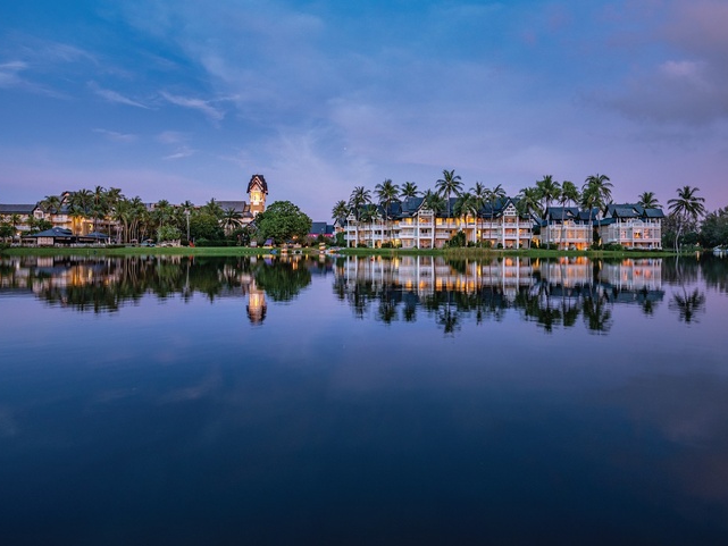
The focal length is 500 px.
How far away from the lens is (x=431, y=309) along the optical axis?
2352cm

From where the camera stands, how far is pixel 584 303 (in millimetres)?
26007

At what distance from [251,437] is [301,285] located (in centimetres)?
2802

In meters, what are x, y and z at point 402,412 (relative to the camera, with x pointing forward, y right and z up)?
(9.69, 0.76, -2.74)

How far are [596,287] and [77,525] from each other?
35037 mm

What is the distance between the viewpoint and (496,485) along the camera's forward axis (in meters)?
6.92

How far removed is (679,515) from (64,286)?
37.2 m

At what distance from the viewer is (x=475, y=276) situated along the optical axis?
44.1 metres

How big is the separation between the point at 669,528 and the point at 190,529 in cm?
581

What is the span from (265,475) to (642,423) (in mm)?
6842

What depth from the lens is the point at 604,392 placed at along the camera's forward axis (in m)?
10.9

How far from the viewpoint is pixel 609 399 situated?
34.2 feet

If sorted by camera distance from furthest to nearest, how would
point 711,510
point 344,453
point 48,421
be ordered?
point 48,421
point 344,453
point 711,510

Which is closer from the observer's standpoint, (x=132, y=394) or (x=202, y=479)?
(x=202, y=479)

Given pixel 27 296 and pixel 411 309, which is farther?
pixel 27 296

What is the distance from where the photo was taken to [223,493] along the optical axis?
6.82 metres

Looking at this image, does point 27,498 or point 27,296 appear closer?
point 27,498

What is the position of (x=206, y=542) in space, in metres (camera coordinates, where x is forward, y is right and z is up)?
(5.82, -1.83, -3.13)

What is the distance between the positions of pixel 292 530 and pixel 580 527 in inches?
138

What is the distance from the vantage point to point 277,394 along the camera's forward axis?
10826 millimetres

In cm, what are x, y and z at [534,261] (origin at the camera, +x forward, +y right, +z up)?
(7557, 2622, 171)

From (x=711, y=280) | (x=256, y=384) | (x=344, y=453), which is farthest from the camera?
(x=711, y=280)

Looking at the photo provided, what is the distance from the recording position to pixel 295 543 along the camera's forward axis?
18.9 feet
